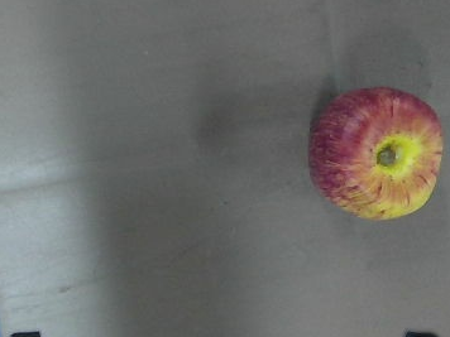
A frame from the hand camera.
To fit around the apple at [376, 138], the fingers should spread 5.8 centimetres.
